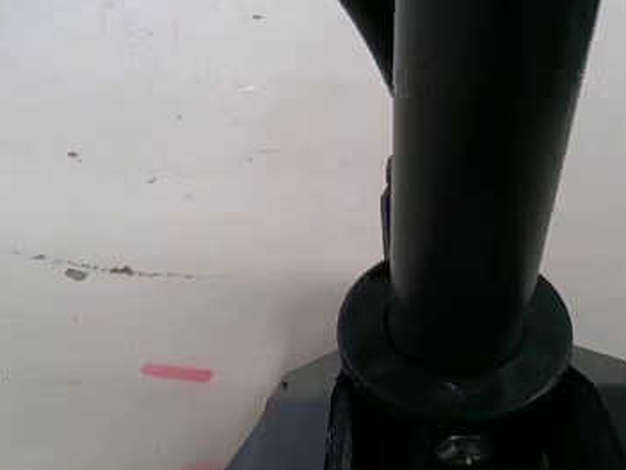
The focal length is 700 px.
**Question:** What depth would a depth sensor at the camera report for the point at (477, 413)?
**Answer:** Around 7.1 cm.

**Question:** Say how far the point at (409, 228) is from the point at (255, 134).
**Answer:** Around 8.7 cm.

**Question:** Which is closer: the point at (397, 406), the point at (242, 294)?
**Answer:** The point at (397, 406).

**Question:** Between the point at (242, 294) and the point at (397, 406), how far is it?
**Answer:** Around 5.0 cm.

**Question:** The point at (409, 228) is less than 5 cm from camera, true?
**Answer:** No.

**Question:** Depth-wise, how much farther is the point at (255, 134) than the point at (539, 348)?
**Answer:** Around 7.4 cm.

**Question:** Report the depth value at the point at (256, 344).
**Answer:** Around 11.1 cm.

